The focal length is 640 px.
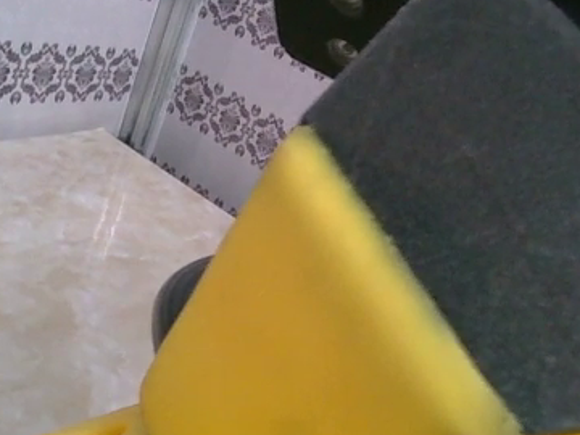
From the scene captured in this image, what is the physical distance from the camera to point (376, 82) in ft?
0.199

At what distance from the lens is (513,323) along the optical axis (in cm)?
5.2

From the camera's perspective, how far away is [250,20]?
0.763m

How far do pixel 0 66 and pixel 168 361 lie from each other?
66.2cm

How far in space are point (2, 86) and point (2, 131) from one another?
0.054 m

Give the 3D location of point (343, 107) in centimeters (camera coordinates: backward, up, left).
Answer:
(-6.1, 1.1, -0.5)

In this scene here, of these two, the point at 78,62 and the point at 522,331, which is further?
the point at 78,62

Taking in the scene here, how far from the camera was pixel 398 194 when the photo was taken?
0.057 meters

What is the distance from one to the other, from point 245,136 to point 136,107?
0.524 feet

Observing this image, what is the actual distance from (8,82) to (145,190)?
0.180 meters

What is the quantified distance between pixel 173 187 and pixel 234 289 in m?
0.686

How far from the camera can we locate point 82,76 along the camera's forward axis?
2.453 ft

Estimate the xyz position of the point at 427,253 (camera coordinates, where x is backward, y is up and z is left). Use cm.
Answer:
(-5.5, -0.3, -1.2)

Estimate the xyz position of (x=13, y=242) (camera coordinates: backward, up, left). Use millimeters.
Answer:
(-532, -21, 230)

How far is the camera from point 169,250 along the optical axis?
614mm

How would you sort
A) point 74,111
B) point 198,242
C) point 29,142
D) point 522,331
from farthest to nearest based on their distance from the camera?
1. point 74,111
2. point 29,142
3. point 198,242
4. point 522,331

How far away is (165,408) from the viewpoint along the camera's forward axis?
0.074m

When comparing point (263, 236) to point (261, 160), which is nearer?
point (263, 236)

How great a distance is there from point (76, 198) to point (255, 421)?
1.996ft

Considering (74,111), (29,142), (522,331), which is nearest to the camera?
(522,331)

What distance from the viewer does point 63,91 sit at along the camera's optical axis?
2.409 feet

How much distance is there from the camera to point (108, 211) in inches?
25.02

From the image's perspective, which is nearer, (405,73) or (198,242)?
(405,73)
